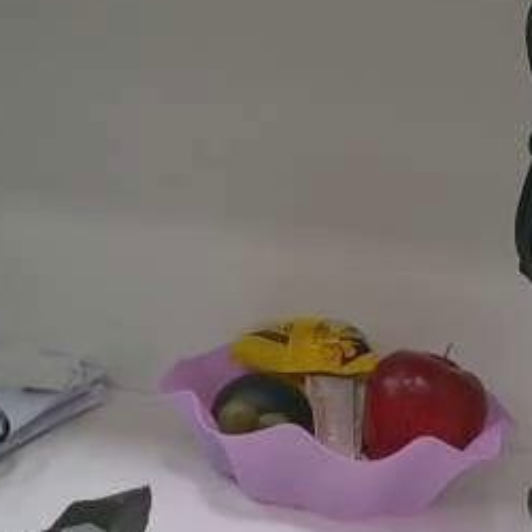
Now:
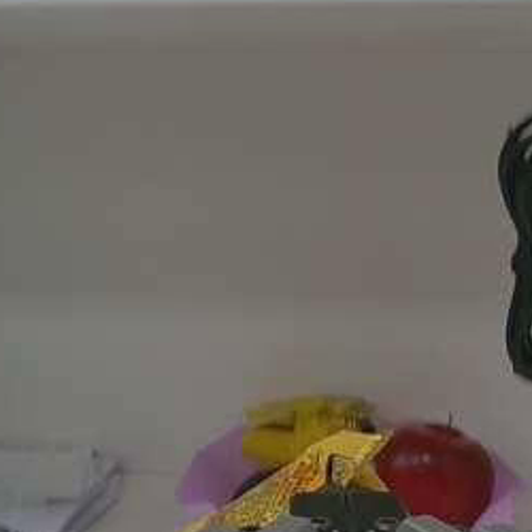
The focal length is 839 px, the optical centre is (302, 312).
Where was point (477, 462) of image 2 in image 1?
[471, 392]
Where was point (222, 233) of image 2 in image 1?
[239, 149]
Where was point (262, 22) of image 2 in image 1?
out of view
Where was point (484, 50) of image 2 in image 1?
out of view
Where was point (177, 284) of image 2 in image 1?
[188, 197]
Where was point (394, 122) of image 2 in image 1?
[426, 54]
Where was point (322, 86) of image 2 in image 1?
[357, 9]
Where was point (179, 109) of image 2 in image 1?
[212, 18]
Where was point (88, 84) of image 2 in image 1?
out of view
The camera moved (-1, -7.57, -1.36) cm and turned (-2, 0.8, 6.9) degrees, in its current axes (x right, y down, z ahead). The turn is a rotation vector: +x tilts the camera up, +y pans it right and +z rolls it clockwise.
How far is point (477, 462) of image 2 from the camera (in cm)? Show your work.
Match in image 1: (471, 392)
Lens distortion: small
Without the rotation = (471, 392) rotated by (2, -0.8, -6.9) degrees = (465, 342)
Parallax in y = 342 − 462 = -120 px
Pixels from centre = 342 − 312 = 30 px
Depth = (focal length × move down − pixels from centre × move ahead) / parallax = (839 × (-7.57) − 30 × (-1.36)) / (-120) = (-6351.23 − (-40.8)) / (-120) = -6310.43 / (-120) = 52.6 cm
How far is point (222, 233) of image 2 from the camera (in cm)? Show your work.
Match in image 1: (239, 149)
Lens distortion: small
Without the rotation = (239, 149) rotated by (2, -0.8, -6.9) degrees = (206, 128)
Parallax in y = 128 − 233 = -105 px
Pixels from centre = 128 − 312 = -184 px
Depth = (focal length × move down − pixels from centre × move ahead) / parallax = (839 × (-7.57) − (-184) × (-1.36)) / (-105) = (-6351.23 − 250.24) / (-105) = -6601.47 / (-105) = 62.9 cm
